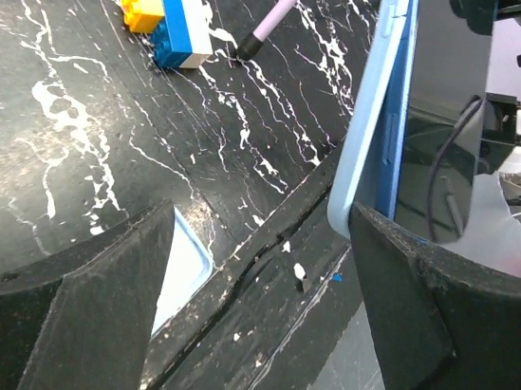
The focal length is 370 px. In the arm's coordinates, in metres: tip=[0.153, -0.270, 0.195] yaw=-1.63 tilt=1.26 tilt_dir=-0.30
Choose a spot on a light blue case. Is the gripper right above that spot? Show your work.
Light blue case: pixel (381, 74)
Going straight down, the gripper lands at: (127, 244)
Offset right in the image ≈ 0.020 m
Offset up in the image ≈ 0.046 m
Image right, in the arm's axes = (cos(yaw), sin(yaw)) = (cos(-1.63), sin(-1.63)) = (-0.059, -0.998)
Image up, in the arm's axes = (-sin(yaw), cos(yaw)) = (0.998, -0.059)
Move = offset right * image right + offset up * image up = 0.020 * (-0.059, -0.998) + 0.046 * (0.998, -0.059) = (0.045, -0.023) m
New position = tip + move = (0.153, -0.270) + (0.045, -0.023) = (0.198, -0.293) m
Distance to move = sqrt(0.045^2 + (-0.023)^2) = 0.051 m
Lined up (within 0.02 m)? 0.051 >= 0.02, so no
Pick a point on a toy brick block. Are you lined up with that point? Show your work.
Toy brick block: pixel (142, 0)
Going straight down, the gripper lands at: (127, 244)
Offset right in the image ≈ -0.022 m (as if seen from straight overhead; perspective puts the point's pixel right of the landing spot)
Offset up in the image ≈ 0.188 m
Image right, in the arm's axes = (cos(yaw), sin(yaw)) = (cos(-1.63), sin(-1.63)) = (-0.059, -0.998)
Image up, in the arm's axes = (-sin(yaw), cos(yaw)) = (0.998, -0.059)
Move = offset right * image right + offset up * image up = -0.022 * (-0.059, -0.998) + 0.188 * (0.998, -0.059) = (0.189, 0.011) m
New position = tip + move = (0.153, -0.270) + (0.189, 0.011) = (0.342, -0.259) m
Distance to move = sqrt(0.189^2 + 0.011^2) = 0.189 m
Lined up (within 0.02 m)? 0.189 >= 0.02, so no
